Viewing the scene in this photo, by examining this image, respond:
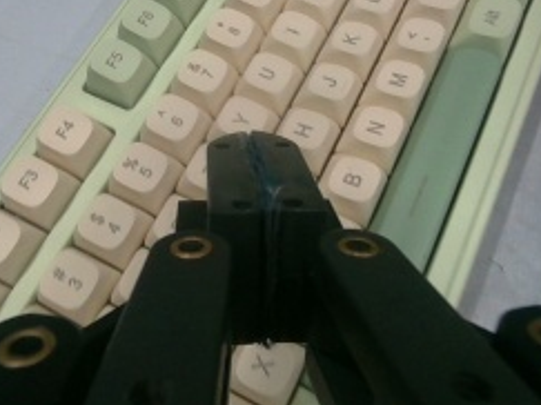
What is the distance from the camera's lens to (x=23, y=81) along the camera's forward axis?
19.9cm

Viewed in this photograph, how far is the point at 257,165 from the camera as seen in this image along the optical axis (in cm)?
10.3

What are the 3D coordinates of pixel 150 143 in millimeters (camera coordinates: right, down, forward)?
(-37, -18, 145)

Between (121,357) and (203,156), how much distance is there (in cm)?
9.3

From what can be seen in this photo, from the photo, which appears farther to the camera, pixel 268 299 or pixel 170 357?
pixel 268 299

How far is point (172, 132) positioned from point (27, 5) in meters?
0.133

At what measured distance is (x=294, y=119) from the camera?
14.9 cm

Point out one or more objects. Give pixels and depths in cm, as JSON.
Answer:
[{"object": "keys", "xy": [241, 119], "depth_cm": 14.9}]

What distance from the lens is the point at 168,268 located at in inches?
2.87

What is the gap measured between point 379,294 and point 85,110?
0.401 feet

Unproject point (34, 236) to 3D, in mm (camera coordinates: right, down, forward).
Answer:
(-69, 10, 134)

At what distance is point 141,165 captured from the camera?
5.48 inches

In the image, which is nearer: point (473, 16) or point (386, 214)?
point (386, 214)

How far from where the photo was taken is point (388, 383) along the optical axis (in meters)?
0.060

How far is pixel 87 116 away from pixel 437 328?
120mm

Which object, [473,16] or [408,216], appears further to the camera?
[473,16]

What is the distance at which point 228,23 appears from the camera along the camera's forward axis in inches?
6.28

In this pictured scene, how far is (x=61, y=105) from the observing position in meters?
0.154
